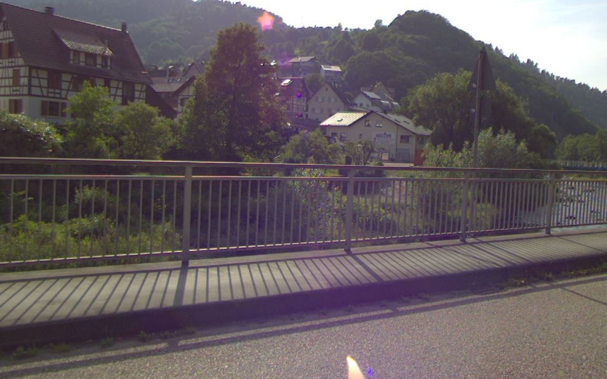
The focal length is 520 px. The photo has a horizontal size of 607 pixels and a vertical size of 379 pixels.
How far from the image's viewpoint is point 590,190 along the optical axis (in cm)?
1084

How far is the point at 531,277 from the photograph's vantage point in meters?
7.19

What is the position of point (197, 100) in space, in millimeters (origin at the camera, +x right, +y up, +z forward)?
(-7987, 6447, 39242)

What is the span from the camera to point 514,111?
73176 millimetres

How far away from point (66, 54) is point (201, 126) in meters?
20.2

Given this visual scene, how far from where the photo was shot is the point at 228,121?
40.0 m

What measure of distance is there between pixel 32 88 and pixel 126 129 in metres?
17.2

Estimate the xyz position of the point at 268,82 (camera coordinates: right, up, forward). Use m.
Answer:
(-2.77, 8.23, 41.50)

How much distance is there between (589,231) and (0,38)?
55.1 metres

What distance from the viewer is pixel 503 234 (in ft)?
31.1

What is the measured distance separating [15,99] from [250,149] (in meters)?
25.3

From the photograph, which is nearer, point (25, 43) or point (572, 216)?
point (572, 216)

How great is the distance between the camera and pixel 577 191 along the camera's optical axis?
34.8 feet

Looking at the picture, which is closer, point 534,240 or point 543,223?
point 534,240

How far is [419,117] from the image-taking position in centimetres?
7790

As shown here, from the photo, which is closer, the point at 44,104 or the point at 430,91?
the point at 44,104

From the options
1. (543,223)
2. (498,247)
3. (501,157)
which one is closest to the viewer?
(498,247)

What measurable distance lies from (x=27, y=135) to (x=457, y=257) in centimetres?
3217

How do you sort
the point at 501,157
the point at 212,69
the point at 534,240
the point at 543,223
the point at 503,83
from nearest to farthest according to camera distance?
the point at 534,240
the point at 543,223
the point at 212,69
the point at 501,157
the point at 503,83

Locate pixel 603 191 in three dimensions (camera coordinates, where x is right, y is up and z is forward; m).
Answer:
(6.46, -0.04, 11.11)

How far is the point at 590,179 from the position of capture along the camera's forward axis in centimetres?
1082

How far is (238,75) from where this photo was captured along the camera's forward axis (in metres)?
38.8

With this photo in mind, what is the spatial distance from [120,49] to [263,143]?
27.3m
